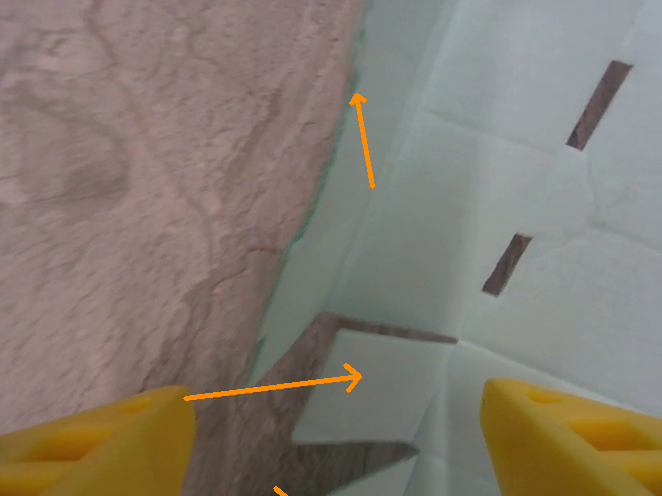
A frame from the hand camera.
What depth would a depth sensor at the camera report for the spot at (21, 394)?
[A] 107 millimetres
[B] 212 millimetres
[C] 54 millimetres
A
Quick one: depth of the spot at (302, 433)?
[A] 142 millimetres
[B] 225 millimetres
A
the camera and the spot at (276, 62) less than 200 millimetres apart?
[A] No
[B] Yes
B
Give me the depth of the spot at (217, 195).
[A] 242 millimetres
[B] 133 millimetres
B
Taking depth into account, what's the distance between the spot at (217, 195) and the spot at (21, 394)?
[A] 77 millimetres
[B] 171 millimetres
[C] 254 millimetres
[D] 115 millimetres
A
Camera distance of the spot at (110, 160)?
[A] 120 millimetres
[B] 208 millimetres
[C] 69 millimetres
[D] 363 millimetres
A
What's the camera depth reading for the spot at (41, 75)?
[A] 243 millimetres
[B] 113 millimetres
B
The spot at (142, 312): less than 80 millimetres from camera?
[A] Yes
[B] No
B
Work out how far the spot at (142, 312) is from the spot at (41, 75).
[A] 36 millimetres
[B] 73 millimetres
B
